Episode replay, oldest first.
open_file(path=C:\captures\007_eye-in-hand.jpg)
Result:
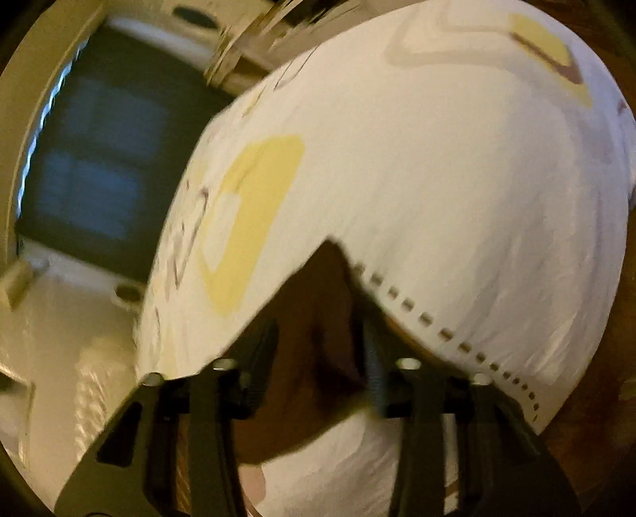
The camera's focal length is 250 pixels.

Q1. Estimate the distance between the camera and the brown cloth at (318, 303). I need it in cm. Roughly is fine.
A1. Approx. 13 cm

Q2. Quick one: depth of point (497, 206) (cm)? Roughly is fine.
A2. Approx. 7 cm

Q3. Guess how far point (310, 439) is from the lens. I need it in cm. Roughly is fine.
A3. Approx. 11 cm

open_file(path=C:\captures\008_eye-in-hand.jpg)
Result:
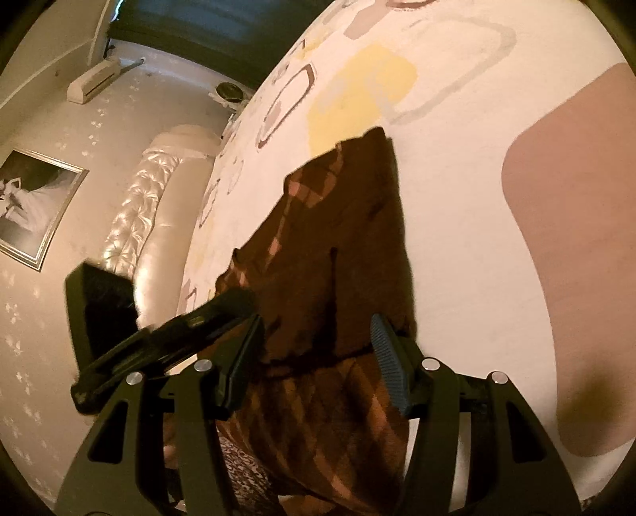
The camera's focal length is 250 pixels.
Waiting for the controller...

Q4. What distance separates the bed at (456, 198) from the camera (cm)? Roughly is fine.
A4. Approx. 13 cm

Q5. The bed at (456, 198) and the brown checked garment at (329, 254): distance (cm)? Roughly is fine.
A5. Approx. 11 cm

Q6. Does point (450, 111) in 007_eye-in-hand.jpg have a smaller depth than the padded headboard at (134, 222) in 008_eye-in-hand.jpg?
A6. Yes

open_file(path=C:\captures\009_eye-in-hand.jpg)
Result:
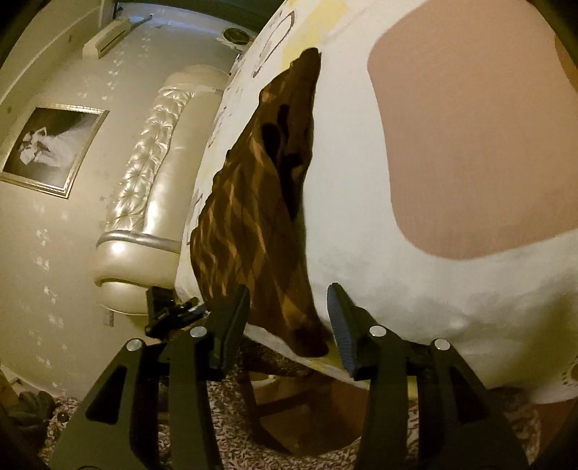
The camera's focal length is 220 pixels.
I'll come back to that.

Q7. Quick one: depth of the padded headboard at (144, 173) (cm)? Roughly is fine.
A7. Approx. 116 cm

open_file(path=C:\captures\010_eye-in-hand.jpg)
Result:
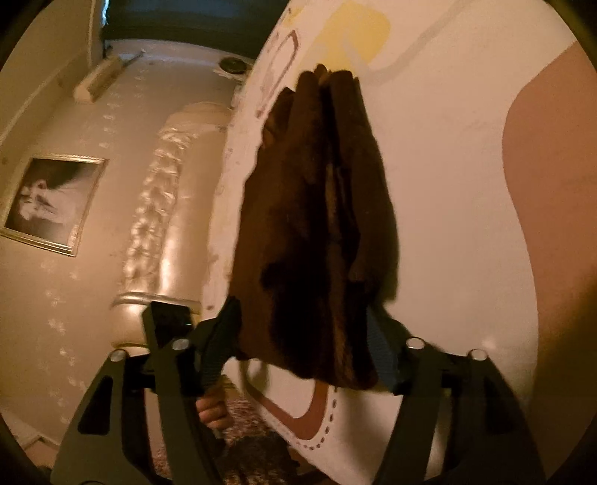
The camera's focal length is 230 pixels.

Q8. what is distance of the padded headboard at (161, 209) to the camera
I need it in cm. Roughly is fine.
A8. Approx. 120 cm

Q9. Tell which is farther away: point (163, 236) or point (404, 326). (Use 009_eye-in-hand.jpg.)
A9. Point (163, 236)

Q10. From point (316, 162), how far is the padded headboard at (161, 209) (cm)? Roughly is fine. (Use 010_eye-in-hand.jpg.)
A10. Approx. 136 cm

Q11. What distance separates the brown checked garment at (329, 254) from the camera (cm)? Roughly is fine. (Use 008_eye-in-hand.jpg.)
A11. Approx. 20 cm

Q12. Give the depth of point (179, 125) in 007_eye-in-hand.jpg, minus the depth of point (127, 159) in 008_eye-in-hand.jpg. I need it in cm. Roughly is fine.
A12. 75 cm

